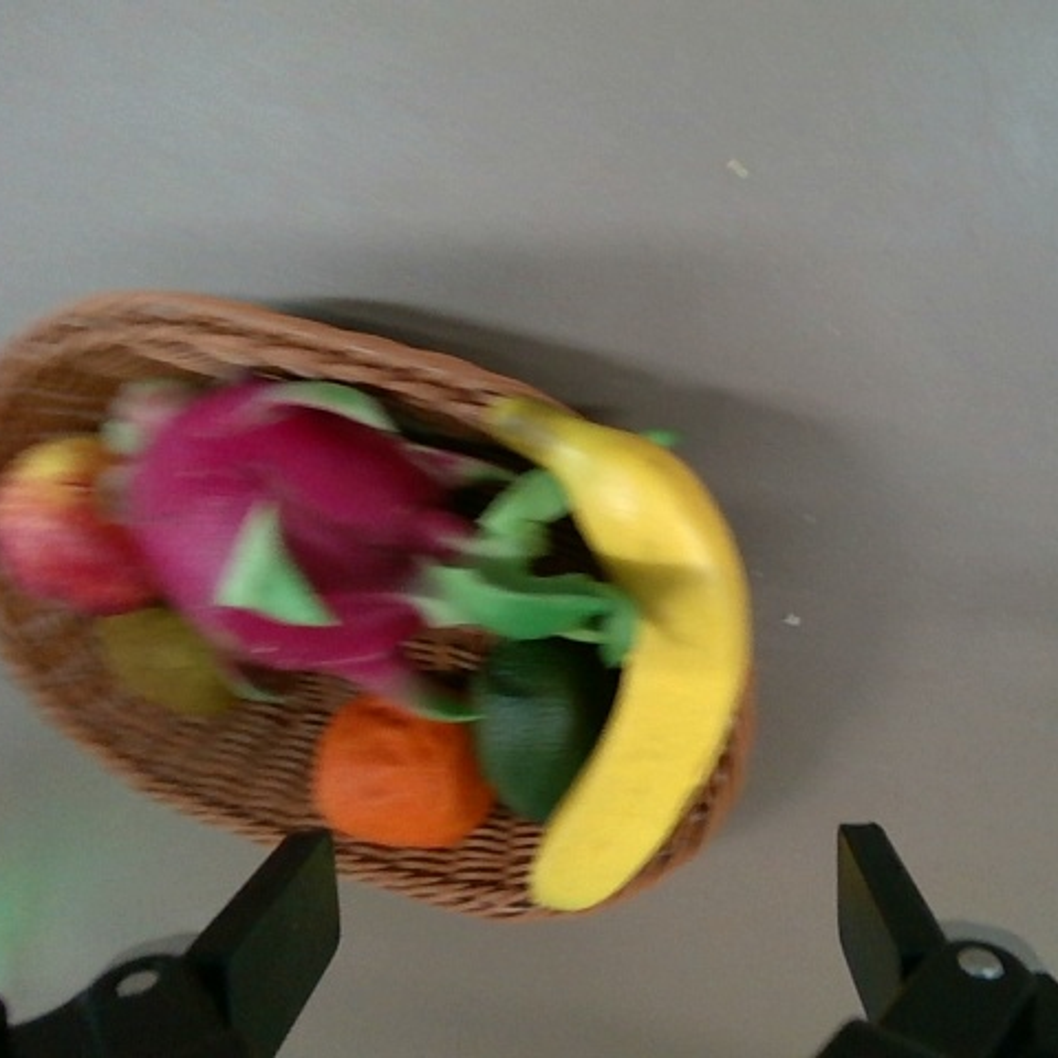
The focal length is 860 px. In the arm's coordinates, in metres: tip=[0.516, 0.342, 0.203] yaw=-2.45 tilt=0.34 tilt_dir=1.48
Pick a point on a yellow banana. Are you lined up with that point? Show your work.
Yellow banana: at (646, 516)
Going straight down, the gripper lands at: (684, 617)
Error right in the picture ≈ -0.012 m
Error up in the picture ≈ 0.029 m
Picture right, in the arm's axes = (cos(yaw), sin(yaw)) = (cos(-2.45), sin(-2.45)) = (-0.770, -0.638)
Picture up, in the arm's axes = (-sin(yaw), cos(yaw)) = (0.638, -0.770)
Move = error right * picture right + error up * picture up = -0.012 * (-0.770, -0.638) + 0.029 * (0.638, -0.770) = (0.028, -0.015) m
Goal = tip + move = (0.516, 0.342) + (0.028, -0.015) = (0.544, 0.327) m
Length of the move = sqrt(0.028^2 + (-0.015)^2) = 0.032 m
Lined up (within 0.02 m)? 0.032 >= 0.02, so no
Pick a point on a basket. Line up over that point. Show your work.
Basket: at (234, 770)
Going straight down, the gripper lands at: (684, 617)
Error right in the picture ≈ -0.228 m
Error up in the picture ≈ -0.131 m
Picture right, in the arm's axes = (cos(yaw), sin(yaw)) = (cos(-2.45), sin(-2.45)) = (-0.770, -0.638)
Picture up, in the arm's axes = (-sin(yaw), cos(yaw)) = (0.638, -0.770)
Move = error right * picture right + error up * picture up = -0.228 * (-0.770, -0.638) + (-0.131) * (0.638, -0.770) = (0.092, 0.246) m
Goal = tip + move = (0.516, 0.342) + (0.092, 0.246) = (0.608, 0.588) m
Length of the move = sqrt(0.092^2 + 0.246^2) = 0.263 m
Lined up already (within 0.02 m)? 0.263 >= 0.02, so no
